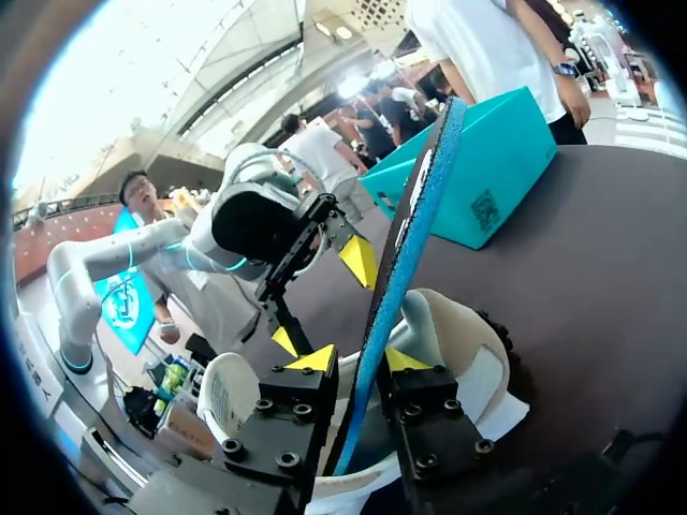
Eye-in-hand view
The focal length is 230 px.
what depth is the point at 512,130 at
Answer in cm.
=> Roughly 23.2 cm.
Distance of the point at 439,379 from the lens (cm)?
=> Roughly 7.2 cm.
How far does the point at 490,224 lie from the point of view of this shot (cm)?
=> Roughly 26.3 cm.
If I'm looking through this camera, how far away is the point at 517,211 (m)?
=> Roughly 0.262 m.
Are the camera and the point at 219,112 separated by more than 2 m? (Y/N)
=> Y.
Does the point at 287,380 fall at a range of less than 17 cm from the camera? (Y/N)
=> Y.
